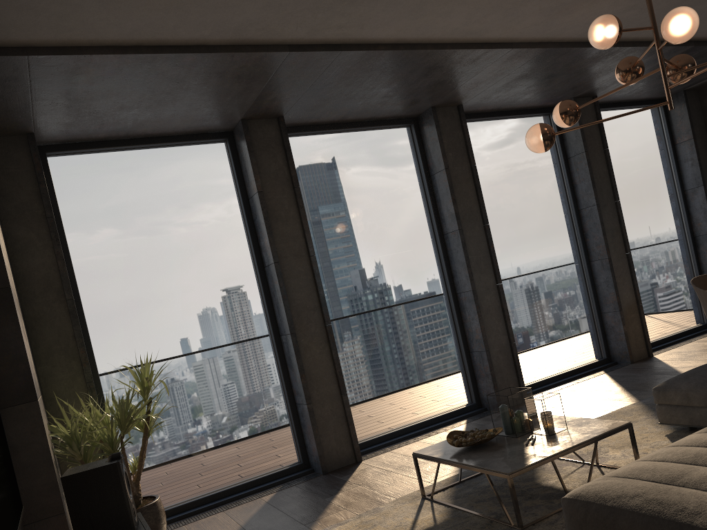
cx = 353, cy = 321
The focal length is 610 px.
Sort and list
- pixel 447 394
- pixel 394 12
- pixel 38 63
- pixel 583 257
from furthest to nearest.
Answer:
pixel 583 257 → pixel 447 394 → pixel 394 12 → pixel 38 63

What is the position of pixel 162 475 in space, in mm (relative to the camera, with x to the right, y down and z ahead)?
(-1498, 1211, 4783)

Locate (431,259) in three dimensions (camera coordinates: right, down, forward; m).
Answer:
(0.78, -0.61, 6.06)

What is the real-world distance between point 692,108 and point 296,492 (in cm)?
681

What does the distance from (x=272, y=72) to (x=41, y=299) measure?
225 cm

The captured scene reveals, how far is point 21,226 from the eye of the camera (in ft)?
13.9

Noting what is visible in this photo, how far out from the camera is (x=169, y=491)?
4798 mm

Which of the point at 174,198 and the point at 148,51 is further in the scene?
the point at 174,198

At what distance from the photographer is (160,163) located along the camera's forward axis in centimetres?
496

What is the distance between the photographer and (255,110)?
15.9 ft

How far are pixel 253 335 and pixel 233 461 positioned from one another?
1061 mm

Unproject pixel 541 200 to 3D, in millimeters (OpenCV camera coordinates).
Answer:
(2086, -1335, 6760)

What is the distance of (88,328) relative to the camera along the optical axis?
463 cm

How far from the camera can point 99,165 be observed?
4760mm

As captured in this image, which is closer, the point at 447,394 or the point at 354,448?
the point at 354,448

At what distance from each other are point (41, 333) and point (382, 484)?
8.63 ft

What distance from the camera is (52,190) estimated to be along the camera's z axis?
456 cm

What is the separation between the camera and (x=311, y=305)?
5.16m

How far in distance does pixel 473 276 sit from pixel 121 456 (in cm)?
402

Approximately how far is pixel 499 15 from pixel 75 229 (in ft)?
11.4

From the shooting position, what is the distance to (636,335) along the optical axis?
6874mm

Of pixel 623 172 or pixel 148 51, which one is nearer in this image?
pixel 148 51

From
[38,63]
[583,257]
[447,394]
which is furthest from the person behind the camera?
[583,257]
